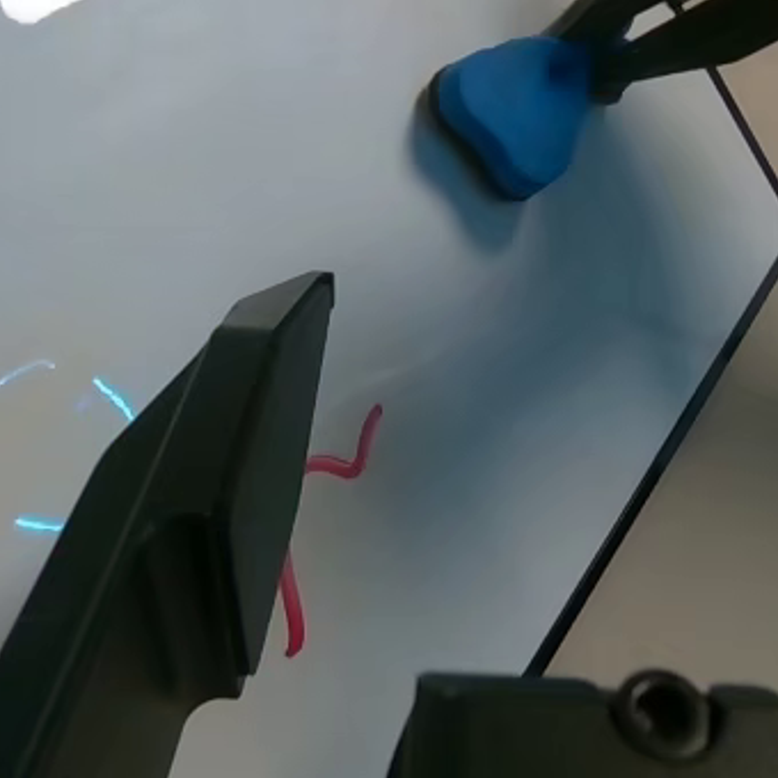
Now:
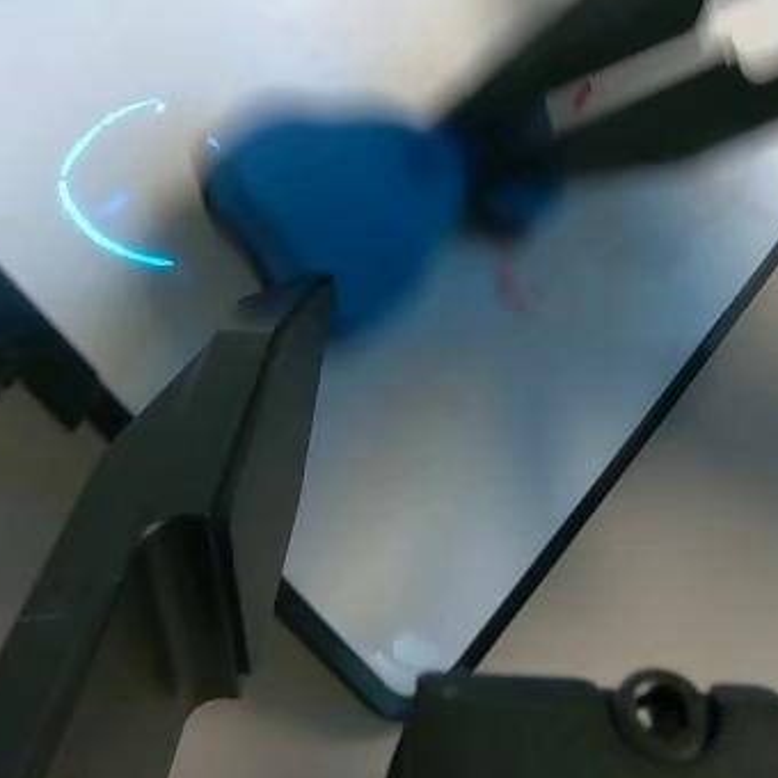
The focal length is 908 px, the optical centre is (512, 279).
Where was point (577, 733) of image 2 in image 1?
on the gripper
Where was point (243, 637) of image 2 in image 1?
on the gripper
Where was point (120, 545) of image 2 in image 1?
on the gripper
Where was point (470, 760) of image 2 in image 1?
on the gripper
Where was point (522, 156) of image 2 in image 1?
moved
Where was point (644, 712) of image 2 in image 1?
on the gripper
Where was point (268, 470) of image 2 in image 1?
on the gripper
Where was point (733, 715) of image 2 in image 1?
on the gripper
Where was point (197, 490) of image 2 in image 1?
on the gripper
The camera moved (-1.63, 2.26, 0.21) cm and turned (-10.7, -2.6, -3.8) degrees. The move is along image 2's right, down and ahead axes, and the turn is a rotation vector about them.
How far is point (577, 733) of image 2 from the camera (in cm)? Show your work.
In image 1: it moves with the camera, so can't triangulate
Depth by eye ≈ 5.7 cm
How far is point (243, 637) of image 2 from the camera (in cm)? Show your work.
In image 1: it moves with the camera, so can't triangulate
Depth by eye ≈ 8.7 cm
